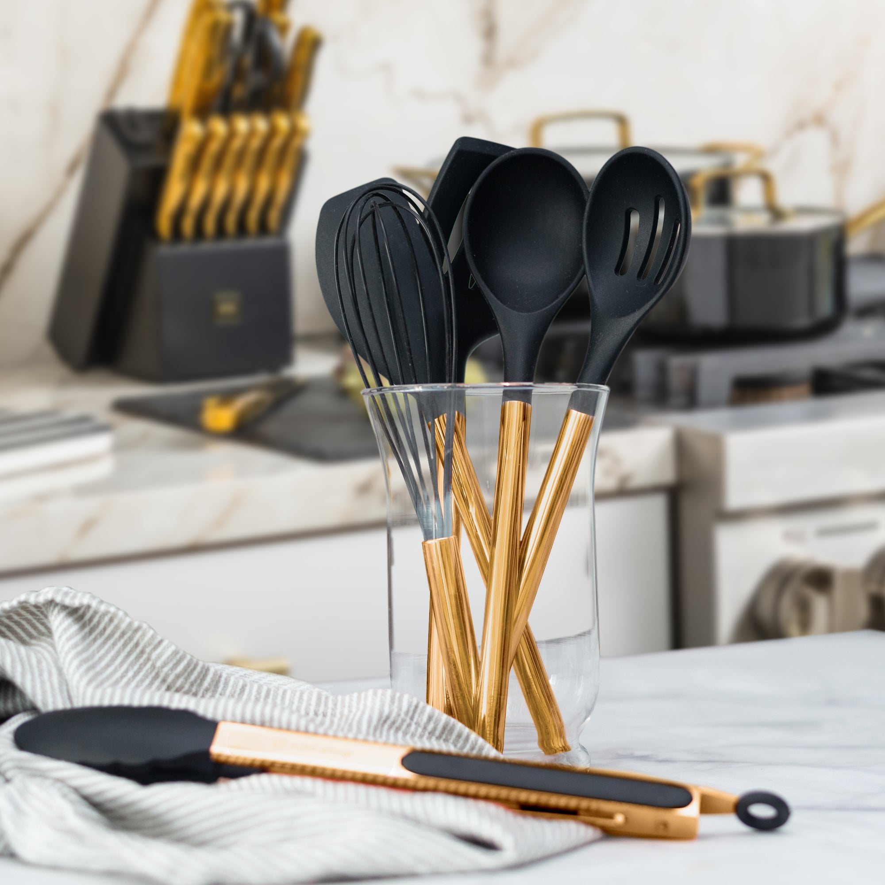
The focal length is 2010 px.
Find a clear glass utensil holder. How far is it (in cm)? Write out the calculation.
Position in the image: (488, 580)
Endpoints: (472, 386), (517, 756)
Size in pixels = √((517 - 472)² + (756 - 386)²) = 373 px
Physical size ≈ 18.2 cm
Depth = focal length · physical size / size in pixels = 2010 · 18.2 / 373 = 98.1 cm
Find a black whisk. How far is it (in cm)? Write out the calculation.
Position in the image: (402, 329)
Endpoints: (378, 183), (433, 536)
Size in pixels = √((433 - 378)² + (536 - 183)²) = 357 px
Physical size ≈ 17.8 cm
Depth = focal length · physical size / size in pixels = 2010 · 17.8 / 357 = 100.2 cm
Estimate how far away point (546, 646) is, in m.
0.997
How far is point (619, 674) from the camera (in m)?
1.199
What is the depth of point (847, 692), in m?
1.147
